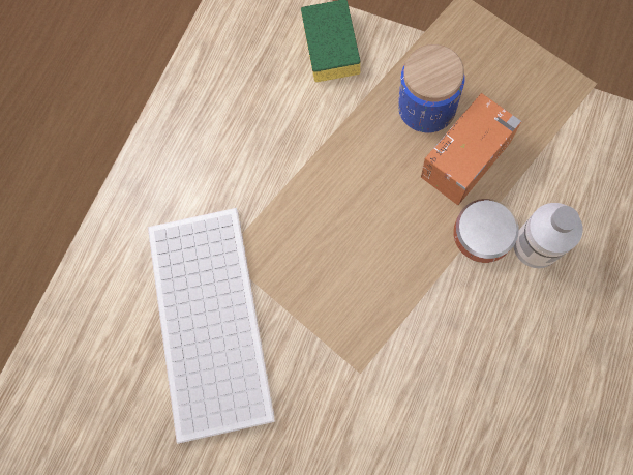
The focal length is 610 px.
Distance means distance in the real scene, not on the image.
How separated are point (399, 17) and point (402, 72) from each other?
49.29 inches

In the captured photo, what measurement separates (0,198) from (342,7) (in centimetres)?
143.5

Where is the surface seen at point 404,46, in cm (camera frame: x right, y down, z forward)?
(13.8, -29.7, 93.5)

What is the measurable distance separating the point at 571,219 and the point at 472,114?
0.205 meters

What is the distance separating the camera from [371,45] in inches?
37.01

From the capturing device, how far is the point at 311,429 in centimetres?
79.8

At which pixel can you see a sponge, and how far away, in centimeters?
(331,40), 90.6 centimeters

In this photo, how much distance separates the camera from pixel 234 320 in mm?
832

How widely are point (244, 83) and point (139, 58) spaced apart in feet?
3.966

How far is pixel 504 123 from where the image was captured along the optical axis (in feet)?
2.653

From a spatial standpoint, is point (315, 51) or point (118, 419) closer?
point (118, 419)

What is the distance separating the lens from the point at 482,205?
0.820 meters

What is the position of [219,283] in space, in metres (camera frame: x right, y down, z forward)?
(-0.134, 0.063, 0.847)

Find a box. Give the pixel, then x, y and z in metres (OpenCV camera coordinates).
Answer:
(470, 148), at (0.206, -0.119, 0.804)

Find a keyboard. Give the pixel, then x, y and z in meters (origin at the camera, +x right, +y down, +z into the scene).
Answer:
(209, 326), at (-0.145, 0.121, 0.832)

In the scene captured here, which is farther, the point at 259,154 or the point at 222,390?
the point at 259,154

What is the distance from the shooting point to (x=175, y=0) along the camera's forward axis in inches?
80.67

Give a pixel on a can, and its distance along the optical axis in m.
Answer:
[485,230], 0.811 m

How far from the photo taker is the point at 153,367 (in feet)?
2.751

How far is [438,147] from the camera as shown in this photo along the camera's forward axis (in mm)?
808

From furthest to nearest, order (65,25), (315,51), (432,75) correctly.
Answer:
(65,25), (315,51), (432,75)
